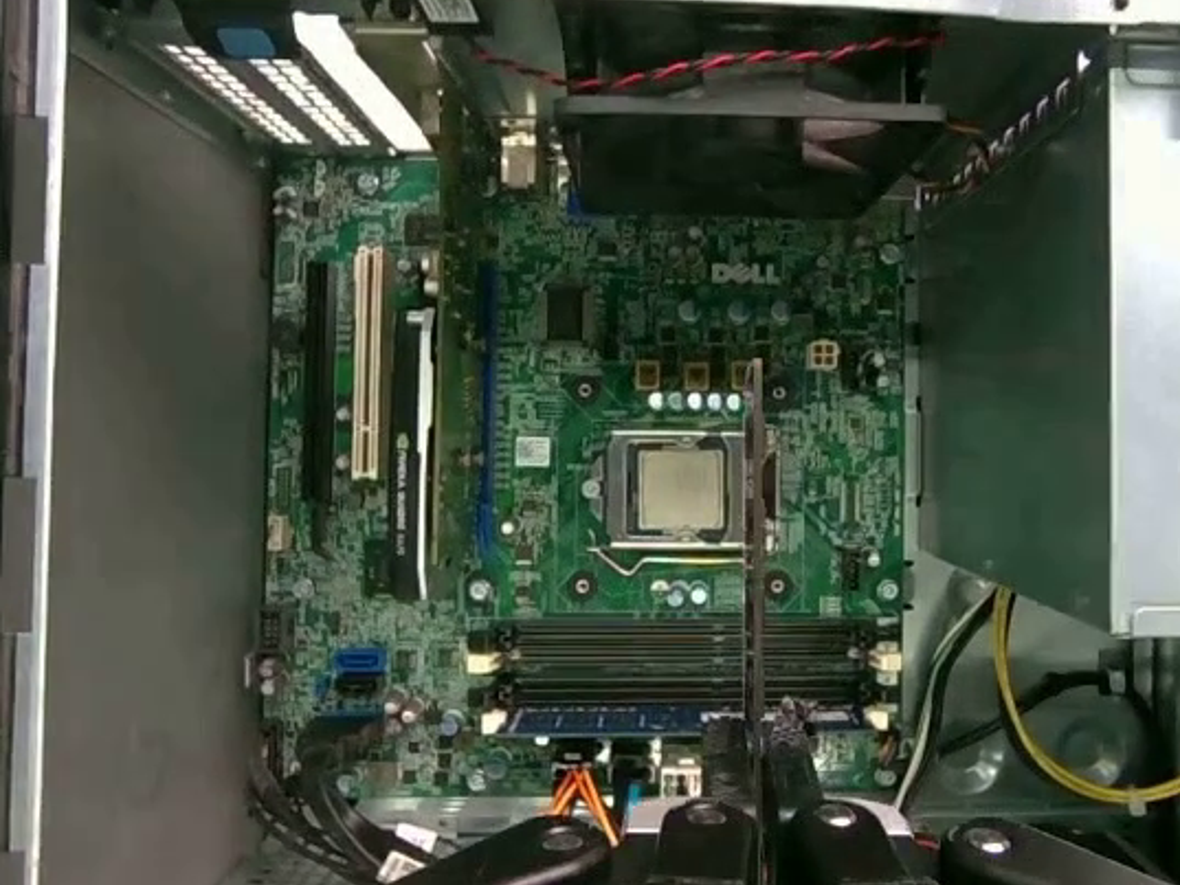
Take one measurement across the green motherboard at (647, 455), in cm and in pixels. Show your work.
Physical size ≈ 24.2 cm
Edges: (271, 455), (902, 455)
Size in the image = 902 − 271 = 631 px
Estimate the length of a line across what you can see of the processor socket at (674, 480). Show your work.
Physical size ≈ 4.4 cm
Edges: (674, 431), (674, 547)
Size in the image = 547 − 431 = 116 px
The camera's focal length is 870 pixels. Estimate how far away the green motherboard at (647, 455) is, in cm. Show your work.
Depth = focal length × physical size ÷ size in the image = 870 × 24.2 ÷ 631 = 33.4 cm
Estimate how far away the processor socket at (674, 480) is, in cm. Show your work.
Depth = focal length × physical size ÷ size in the image = 870 × 4.4 ÷ 116 = 33.0 cm
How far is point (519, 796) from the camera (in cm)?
32.9
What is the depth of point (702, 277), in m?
0.340
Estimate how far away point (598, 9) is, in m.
0.187
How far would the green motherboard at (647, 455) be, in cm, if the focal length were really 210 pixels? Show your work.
Depth = focal length × physical size ÷ size in the image = 210 × 24.2 ÷ 631 = 8.1 cm
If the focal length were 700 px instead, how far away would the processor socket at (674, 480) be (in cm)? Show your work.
Depth = focal length × physical size ÷ size in the image = 700 × 4.4 ÷ 116 = 26.6 cm
